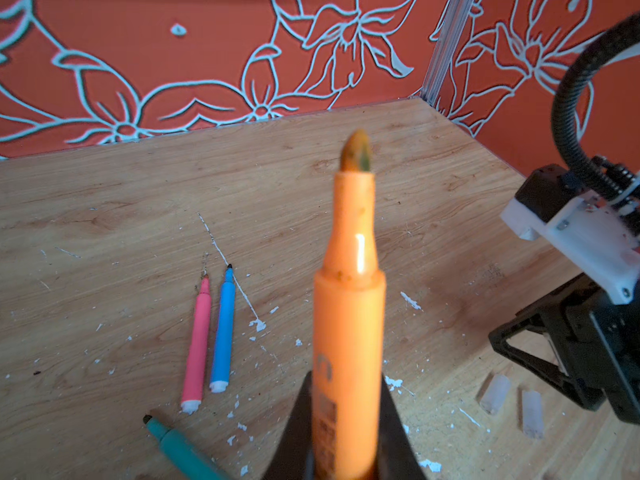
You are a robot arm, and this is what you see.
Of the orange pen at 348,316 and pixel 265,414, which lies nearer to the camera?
The orange pen at 348,316.

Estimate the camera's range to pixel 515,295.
Roughly 0.334 m.

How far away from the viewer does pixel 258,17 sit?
Roughly 0.442 m.

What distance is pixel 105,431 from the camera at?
Roughly 0.231 m.

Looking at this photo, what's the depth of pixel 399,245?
Roughly 0.369 m.

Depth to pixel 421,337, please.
Roughly 0.293 m.

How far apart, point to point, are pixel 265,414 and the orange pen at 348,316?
Roughly 0.237 m.

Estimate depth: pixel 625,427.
Roughly 0.252 m.

